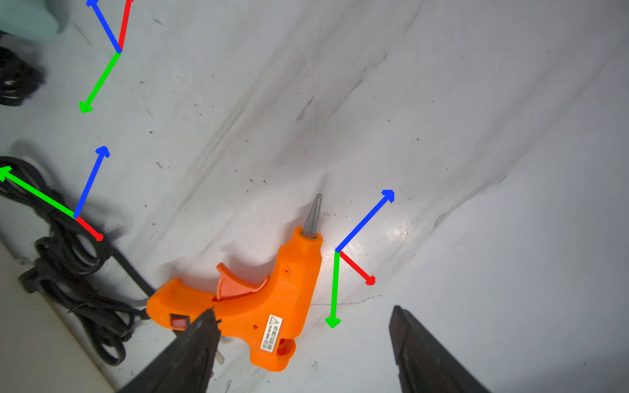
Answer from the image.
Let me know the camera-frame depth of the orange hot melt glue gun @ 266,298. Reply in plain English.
13.6 cm, roughly.
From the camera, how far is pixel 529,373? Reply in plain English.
Its depth is about 15.9 cm.
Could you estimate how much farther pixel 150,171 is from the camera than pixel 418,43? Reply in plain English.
About 3.1 cm further away.
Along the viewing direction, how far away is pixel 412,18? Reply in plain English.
Its depth is about 11.9 cm.
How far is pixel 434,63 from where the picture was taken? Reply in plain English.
12.2 cm.
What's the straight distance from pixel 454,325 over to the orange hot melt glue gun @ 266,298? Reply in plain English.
Around 13.5 cm.
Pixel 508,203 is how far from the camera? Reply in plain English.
Pixel 508,203 sits about 13.5 cm away.
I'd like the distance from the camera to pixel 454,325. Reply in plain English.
About 15.7 cm from the camera.
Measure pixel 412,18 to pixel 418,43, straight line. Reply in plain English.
Roughly 1.2 cm.
